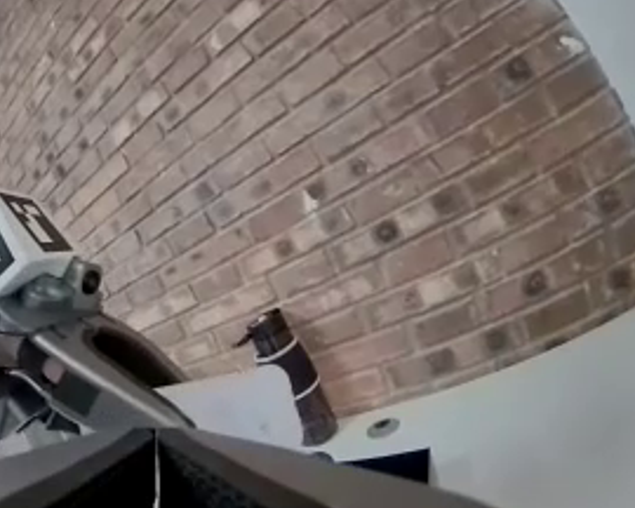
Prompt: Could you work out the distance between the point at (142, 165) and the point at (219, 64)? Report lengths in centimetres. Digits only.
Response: 27.3

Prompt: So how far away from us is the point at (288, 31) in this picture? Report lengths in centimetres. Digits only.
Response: 59.8

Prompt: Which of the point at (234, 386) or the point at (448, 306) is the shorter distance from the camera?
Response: point at (234, 386)

